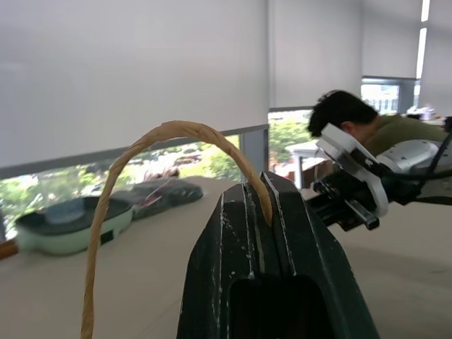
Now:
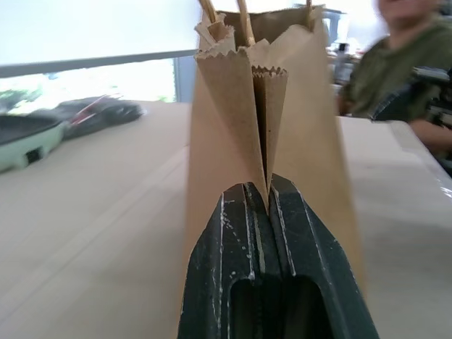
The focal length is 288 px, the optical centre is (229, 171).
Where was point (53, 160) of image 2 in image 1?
[122, 240]
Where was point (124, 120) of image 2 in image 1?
[186, 201]
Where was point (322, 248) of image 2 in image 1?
on the gripper
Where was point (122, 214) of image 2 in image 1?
[168, 308]
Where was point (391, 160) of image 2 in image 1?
out of view
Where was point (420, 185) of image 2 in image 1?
out of view
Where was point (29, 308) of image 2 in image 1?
out of view
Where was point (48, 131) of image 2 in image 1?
[120, 214]
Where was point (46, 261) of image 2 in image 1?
out of view
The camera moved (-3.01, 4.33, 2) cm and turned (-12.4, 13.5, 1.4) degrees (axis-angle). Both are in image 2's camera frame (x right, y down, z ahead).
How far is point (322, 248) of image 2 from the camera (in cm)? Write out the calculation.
Same point in image 1: it moves with the camera, so can't triangulate
Depth: about 6.1 cm
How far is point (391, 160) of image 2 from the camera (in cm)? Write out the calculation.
Same point in image 1: out of view, so can't triangulate
Depth: about 44.1 cm
